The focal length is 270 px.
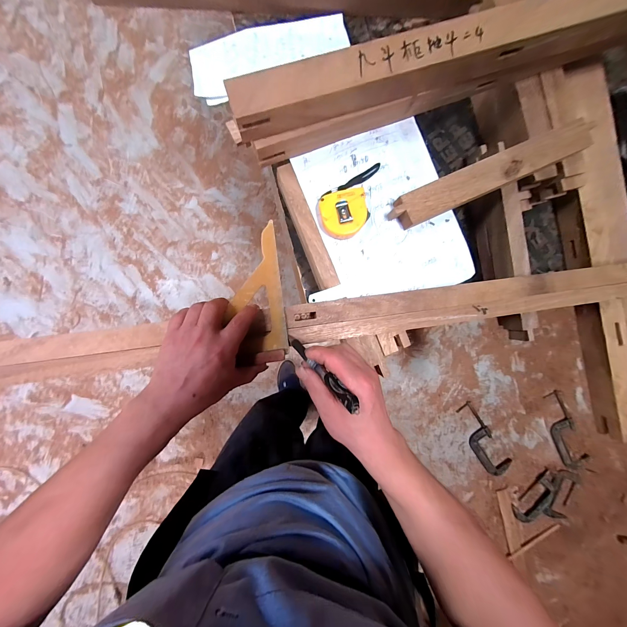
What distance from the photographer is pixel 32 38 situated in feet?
3.61

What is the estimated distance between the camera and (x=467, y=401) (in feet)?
4.07

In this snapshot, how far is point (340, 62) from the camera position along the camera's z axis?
1.038 ft

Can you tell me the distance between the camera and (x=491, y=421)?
4.059ft

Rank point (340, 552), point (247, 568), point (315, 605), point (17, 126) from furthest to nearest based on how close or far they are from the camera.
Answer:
point (17, 126)
point (340, 552)
point (247, 568)
point (315, 605)

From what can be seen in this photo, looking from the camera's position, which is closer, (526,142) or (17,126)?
(526,142)

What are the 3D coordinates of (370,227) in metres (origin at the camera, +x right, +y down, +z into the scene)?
(0.089, -0.133, 0.413)

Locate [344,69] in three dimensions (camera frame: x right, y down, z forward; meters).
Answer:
(0.037, -0.291, 0.316)

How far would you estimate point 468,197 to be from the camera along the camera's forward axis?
1.290 ft

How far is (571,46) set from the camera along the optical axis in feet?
1.24

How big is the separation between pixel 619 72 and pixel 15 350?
1120 millimetres

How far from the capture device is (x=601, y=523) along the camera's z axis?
120.4cm

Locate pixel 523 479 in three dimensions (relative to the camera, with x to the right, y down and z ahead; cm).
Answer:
(95.4, 75.6, 120.9)

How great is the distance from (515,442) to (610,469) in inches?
16.77

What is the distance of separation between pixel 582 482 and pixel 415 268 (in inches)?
61.18

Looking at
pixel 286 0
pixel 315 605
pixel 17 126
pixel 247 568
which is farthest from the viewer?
pixel 17 126

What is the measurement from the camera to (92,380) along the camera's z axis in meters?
1.16

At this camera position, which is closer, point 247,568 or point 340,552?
point 247,568

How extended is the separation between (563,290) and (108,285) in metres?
1.48

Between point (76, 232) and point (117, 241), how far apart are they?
0.16 m

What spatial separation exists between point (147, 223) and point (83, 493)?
120.4 centimetres

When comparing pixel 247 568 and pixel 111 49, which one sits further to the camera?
pixel 111 49

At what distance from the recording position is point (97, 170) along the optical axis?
1135 mm
